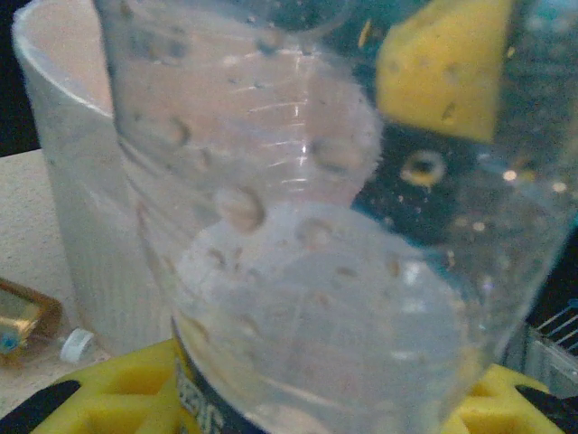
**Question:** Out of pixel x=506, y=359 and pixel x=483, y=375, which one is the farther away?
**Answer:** pixel x=506, y=359

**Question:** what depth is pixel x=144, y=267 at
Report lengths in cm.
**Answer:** 24.3

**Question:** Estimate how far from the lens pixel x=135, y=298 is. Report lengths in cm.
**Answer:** 28.0

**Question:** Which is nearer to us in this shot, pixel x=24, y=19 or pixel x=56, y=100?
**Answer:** pixel x=56, y=100

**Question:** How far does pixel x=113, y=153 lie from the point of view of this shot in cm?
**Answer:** 18.2

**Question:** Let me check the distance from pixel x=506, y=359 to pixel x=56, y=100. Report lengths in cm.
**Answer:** 66.3

